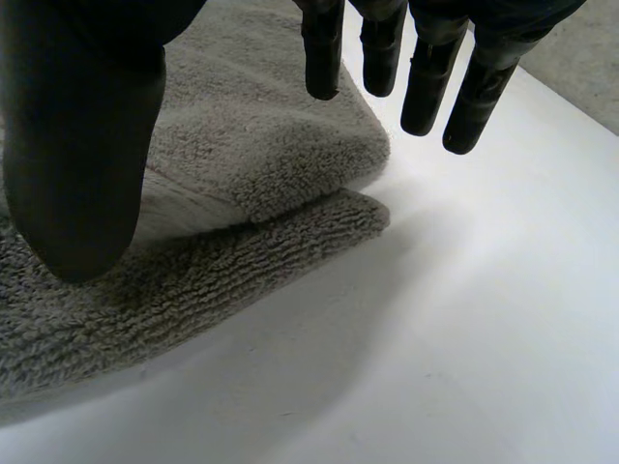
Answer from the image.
Input: i need the depth for point <392, 444>
Output: 13.0 centimetres.
Input: the depth at point <585, 301>?
Output: 22.7 centimetres.
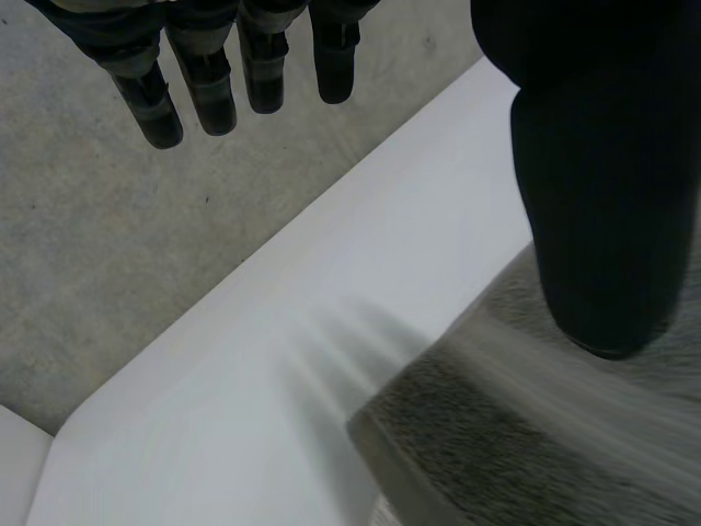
Input: i need the depth for point <108, 313>
Output: 56.7 centimetres.
Input: the depth at point <230, 315>?
Output: 50.9 centimetres.
